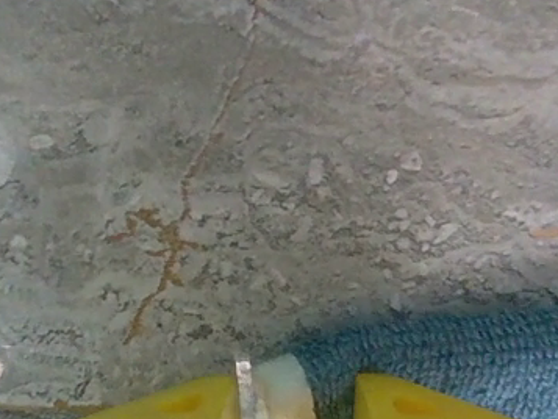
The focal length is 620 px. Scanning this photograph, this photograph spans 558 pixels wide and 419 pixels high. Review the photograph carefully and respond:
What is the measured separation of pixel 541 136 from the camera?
0.288ft

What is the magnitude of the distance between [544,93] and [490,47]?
0.036ft

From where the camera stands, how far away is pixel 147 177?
0.269 feet

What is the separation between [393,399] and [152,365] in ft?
0.116

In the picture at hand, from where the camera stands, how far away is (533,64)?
8.4 cm

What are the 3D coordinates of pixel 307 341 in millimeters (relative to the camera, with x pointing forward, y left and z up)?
(94, -4, -20)

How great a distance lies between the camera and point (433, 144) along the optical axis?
0.282 ft

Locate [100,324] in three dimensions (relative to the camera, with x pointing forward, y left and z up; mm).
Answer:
(89, 25, -16)

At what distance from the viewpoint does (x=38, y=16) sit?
7.3 centimetres

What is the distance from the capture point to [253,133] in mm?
82

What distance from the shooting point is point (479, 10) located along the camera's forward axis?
0.080 metres

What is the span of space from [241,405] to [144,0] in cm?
6.1

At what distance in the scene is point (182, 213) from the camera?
85 millimetres

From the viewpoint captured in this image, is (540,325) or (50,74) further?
(540,325)

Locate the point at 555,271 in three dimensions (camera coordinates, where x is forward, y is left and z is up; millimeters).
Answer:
(96, -43, -10)

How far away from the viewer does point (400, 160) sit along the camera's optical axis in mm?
86

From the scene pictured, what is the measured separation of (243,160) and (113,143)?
0.056 ft

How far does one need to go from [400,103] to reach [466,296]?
0.033 meters

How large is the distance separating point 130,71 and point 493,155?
0.170ft
